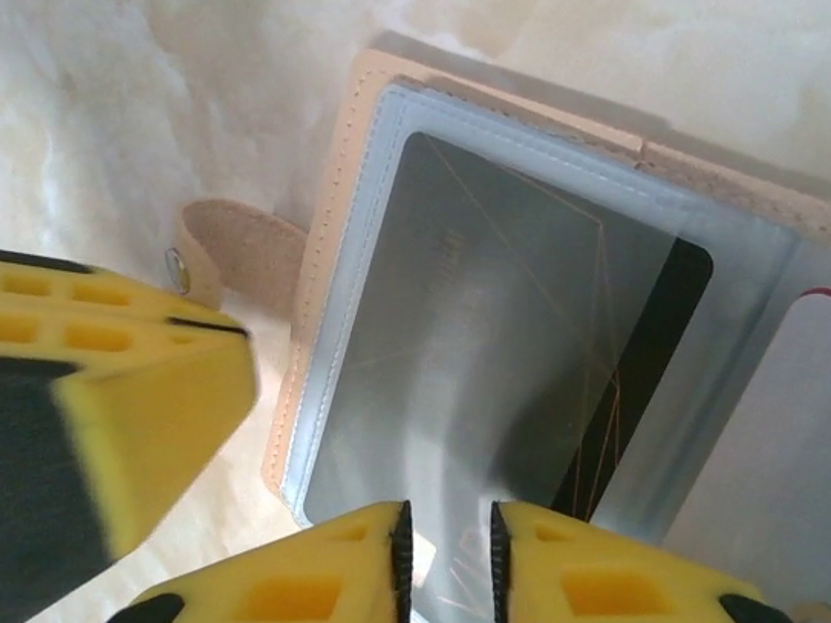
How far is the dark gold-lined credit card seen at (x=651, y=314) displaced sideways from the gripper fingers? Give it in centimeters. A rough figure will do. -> Right 3 cm.
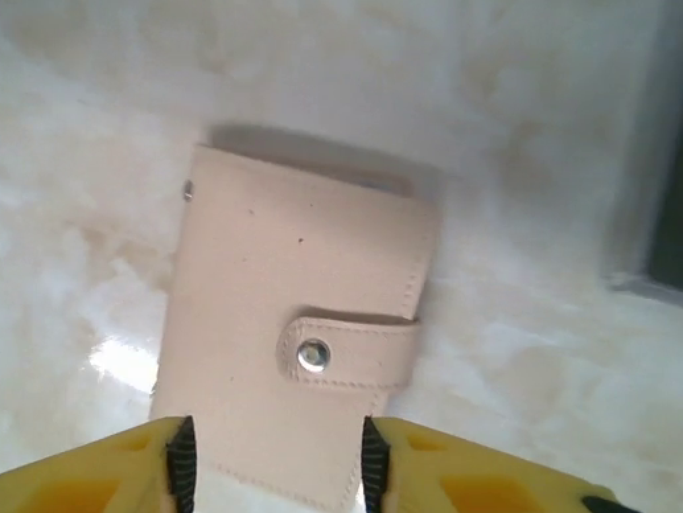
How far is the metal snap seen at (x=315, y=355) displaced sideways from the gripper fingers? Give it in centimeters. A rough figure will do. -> Right 1 cm.
